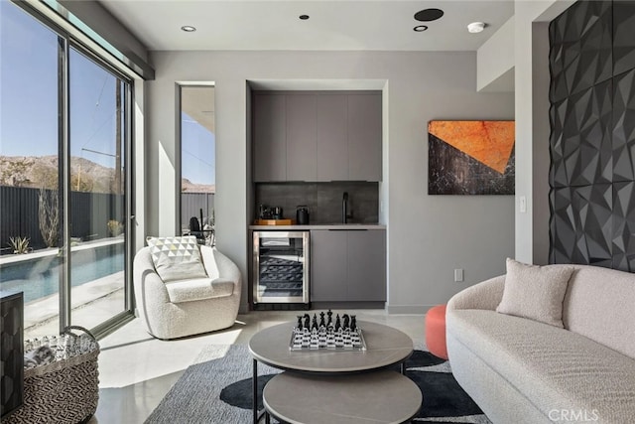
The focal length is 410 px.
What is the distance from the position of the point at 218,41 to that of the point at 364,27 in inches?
57.1

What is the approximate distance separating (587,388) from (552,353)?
35cm

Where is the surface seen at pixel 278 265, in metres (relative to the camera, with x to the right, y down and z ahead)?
(-0.43, 0.58, 4.48)

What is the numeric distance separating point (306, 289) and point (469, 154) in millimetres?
2280

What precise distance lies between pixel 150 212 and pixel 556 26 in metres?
3.97

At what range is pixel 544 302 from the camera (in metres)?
2.37

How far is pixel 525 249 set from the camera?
120 inches

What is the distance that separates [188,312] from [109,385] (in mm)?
958

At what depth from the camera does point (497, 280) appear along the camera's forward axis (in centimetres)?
283

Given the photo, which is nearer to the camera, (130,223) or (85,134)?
(85,134)

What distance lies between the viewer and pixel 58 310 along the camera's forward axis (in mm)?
3051

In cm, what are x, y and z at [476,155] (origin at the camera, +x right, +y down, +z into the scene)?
(170, -60, 438)

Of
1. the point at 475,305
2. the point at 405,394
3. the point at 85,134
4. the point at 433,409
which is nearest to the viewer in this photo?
the point at 405,394

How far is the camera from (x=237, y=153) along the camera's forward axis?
4336 mm

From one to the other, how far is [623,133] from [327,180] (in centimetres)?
296

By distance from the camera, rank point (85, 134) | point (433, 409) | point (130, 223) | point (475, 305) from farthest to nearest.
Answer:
1. point (130, 223)
2. point (85, 134)
3. point (475, 305)
4. point (433, 409)

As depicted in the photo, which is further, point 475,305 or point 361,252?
point 361,252

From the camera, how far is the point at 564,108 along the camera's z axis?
2.81m

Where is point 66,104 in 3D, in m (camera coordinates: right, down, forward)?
(-1.89, -0.81, 3.09)

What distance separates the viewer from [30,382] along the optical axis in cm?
190

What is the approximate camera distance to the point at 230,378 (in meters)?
2.67

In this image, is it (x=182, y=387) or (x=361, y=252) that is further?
(x=361, y=252)

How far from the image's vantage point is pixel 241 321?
13.5 feet
